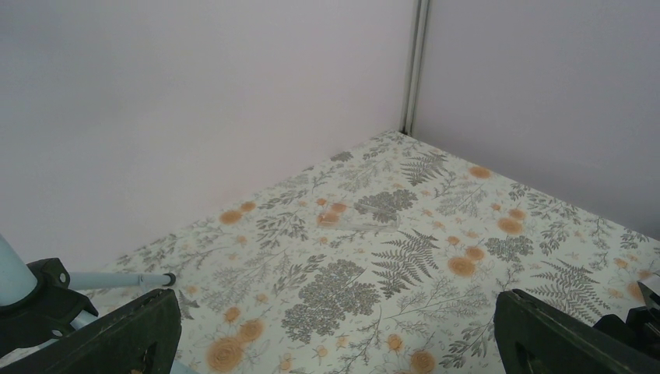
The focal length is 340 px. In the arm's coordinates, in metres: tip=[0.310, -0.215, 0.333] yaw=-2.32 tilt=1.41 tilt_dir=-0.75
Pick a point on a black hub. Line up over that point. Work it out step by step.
Black hub: at (38, 304)
Going straight down, the gripper lands: below the picture
Gap right in the picture ≈ -0.162 m
Gap up in the picture ≈ 0.053 m
Picture right, in the arm's axes = (cos(yaw), sin(yaw)) = (cos(-2.32), sin(-2.32)) = (-0.681, -0.732)
Picture up, in the arm's axes = (-sin(yaw), cos(yaw)) = (0.732, -0.681)
Move = gap right · picture right + gap up · picture up = -0.162 · (-0.681, -0.732) + 0.053 · (0.732, -0.681) = (0.149, 0.082) m
Target = tip + move = (0.310, -0.215) + (0.149, 0.082) = (0.459, -0.133) m
Length of the move = √(0.149² + 0.082²) = 0.170 m
Lined up to begin with (within 0.02 m)? 0.170 ≥ 0.02, so no
